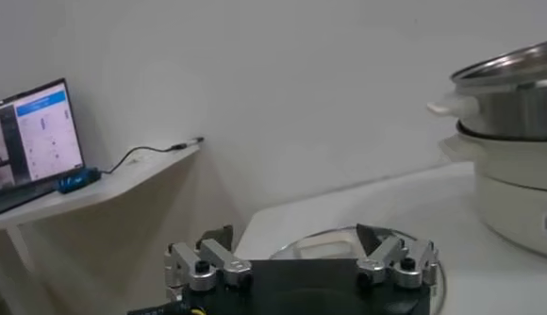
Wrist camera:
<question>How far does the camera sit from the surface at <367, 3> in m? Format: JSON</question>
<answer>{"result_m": 0.647}</answer>
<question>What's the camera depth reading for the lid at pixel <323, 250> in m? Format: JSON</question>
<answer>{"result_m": 0.428}</answer>
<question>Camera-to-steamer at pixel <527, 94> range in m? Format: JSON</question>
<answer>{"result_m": 0.299}</answer>
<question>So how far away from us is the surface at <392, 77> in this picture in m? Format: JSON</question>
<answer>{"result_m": 0.677}</answer>
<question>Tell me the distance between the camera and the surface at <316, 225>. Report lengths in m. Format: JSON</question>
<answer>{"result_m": 0.612}</answer>
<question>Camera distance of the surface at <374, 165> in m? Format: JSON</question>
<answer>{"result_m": 0.731}</answer>
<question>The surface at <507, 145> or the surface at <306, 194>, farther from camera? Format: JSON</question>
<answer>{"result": "surface at <306, 194>"}</answer>
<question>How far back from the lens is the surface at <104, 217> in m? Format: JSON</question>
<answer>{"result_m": 0.888}</answer>
